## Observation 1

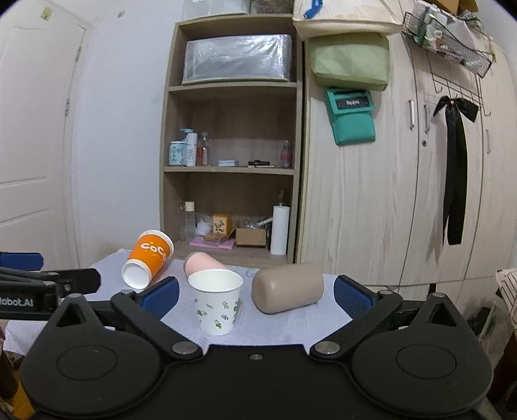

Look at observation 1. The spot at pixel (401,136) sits 61 centimeters from the camera.
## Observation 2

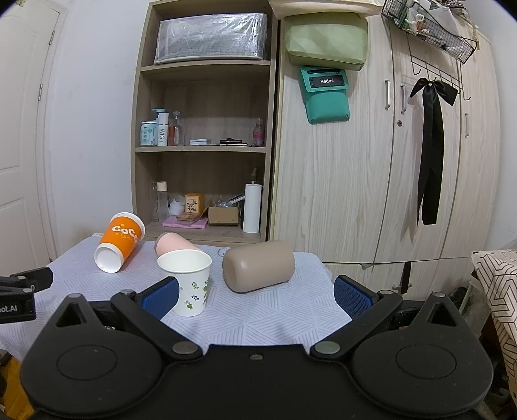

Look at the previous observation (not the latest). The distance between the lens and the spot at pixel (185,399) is 4 centimeters.
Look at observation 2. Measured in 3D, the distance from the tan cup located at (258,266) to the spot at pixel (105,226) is 117 centimeters.
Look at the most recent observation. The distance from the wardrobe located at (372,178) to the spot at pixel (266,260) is 52 centimeters.
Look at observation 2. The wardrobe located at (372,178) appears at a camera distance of 69 centimeters.
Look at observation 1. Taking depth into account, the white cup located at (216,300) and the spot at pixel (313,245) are 49 centimeters apart.
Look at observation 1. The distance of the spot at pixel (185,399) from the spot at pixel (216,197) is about 104 centimeters.
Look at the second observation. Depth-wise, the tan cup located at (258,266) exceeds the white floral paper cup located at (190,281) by 7 centimeters.
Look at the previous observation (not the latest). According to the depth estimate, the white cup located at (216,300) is 29 centimeters from the camera.
